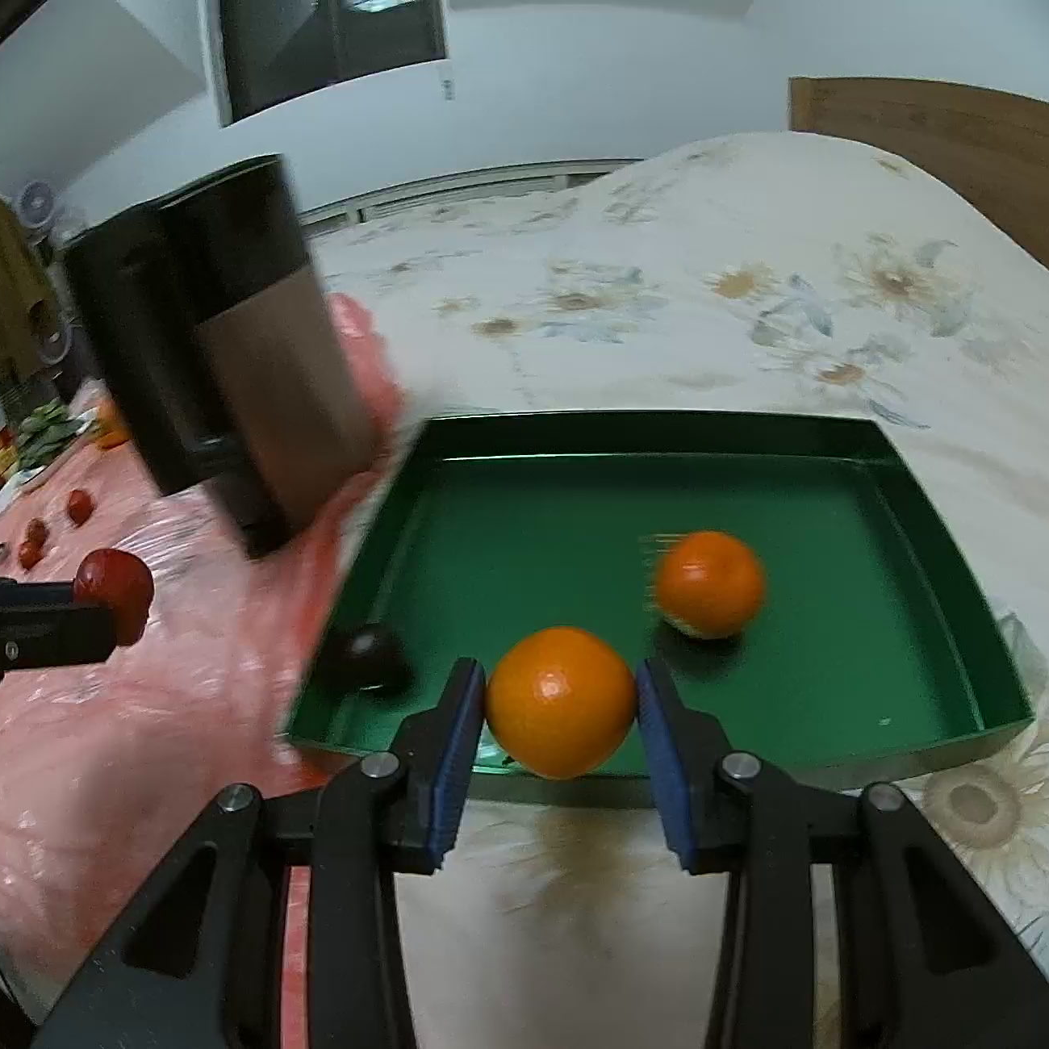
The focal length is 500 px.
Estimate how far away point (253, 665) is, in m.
0.205
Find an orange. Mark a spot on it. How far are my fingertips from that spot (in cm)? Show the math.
Where the fingertips would meet: at (562, 678), depth ~ 12.9 cm
Orange: at (561, 700), depth ~ 10.5 cm
Ahead = object depth - fingertip depth = 10.5 - 12.9 = -2.4 cm
Right of the fingertips ~ -0.1 cm
Down from the fingertips ~ -0.2 cm
Straight-line distance = sqrt(ahead**2 + right**2 + down**2) = sqrt((-2.4)**2 + (-0.1)**2 + (-0.2)**2) = 2.4 cm
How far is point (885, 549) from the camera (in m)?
0.237
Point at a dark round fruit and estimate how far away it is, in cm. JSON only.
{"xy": [366, 657], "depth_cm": 19.1}
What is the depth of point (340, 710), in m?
0.191
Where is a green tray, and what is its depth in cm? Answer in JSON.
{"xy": [854, 564], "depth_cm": 23.2}
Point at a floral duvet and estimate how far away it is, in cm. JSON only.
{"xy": [733, 307], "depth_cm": 46.1}
